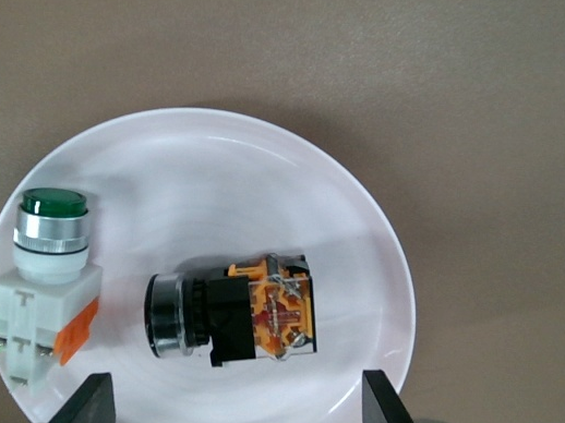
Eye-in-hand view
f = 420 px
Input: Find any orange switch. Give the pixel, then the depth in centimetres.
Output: column 232, row 319, 16.5 centimeters
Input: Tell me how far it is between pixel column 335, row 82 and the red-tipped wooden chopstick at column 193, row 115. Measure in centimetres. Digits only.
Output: Not in view.
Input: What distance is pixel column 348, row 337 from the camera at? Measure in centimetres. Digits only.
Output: 19.5
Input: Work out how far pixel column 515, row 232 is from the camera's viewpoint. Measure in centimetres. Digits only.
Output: 18.7
